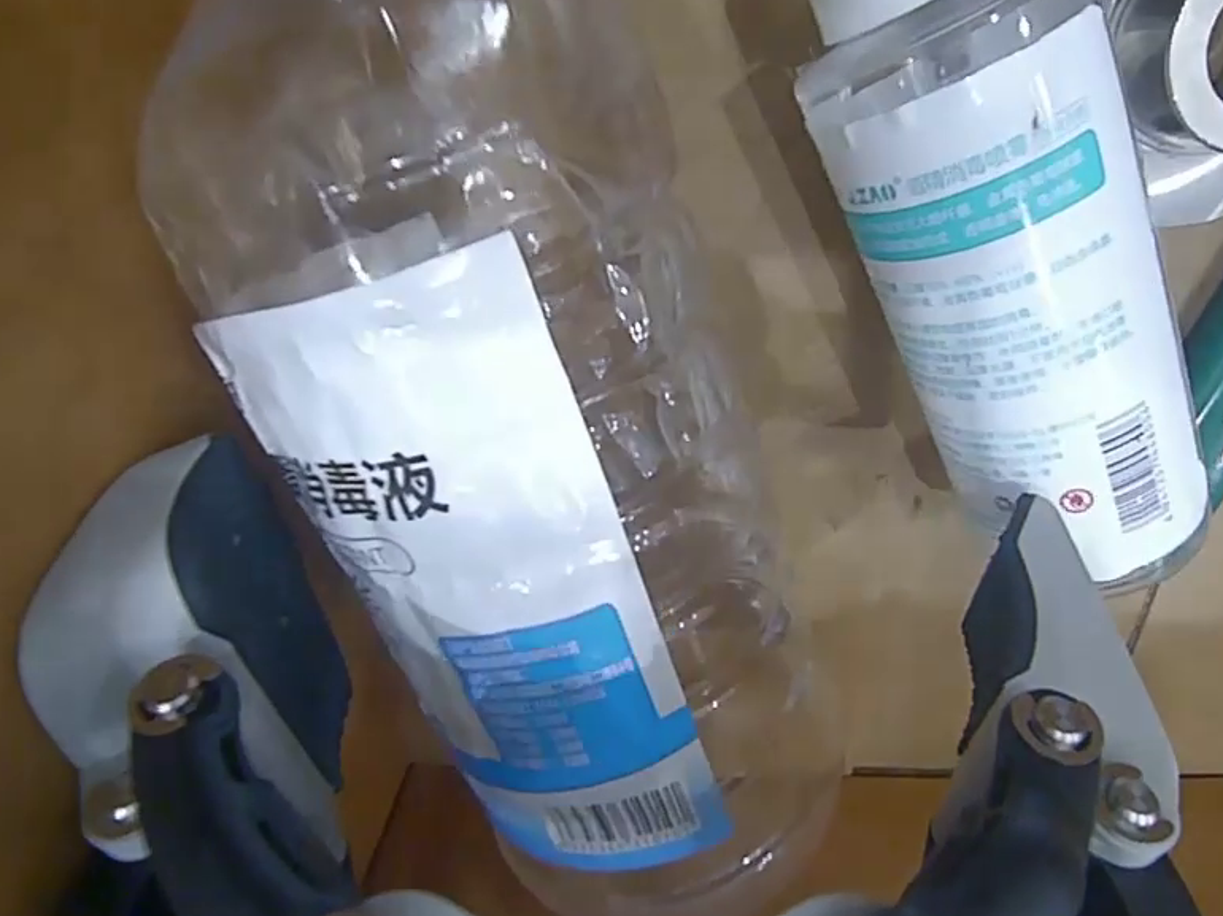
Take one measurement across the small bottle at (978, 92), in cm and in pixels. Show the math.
Physical span: about 3.7 cm
Edge pixels: (810, 130), (1114, 62)
Span in pixels = sqrt((1114 - 810)^2 + (130 - 62)^2) = 312 px
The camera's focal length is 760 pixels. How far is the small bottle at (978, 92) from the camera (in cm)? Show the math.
Distance = focal length * physical span / span in pixels = 760 * 3.7 / 312 = 9.0 cm
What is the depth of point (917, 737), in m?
0.194
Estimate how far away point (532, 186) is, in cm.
8.3
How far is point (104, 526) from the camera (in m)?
0.095
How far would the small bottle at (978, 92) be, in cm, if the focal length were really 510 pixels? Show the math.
Distance = focal length * physical span / span in pixels = 510 * 3.7 / 312 = 6.0 cm
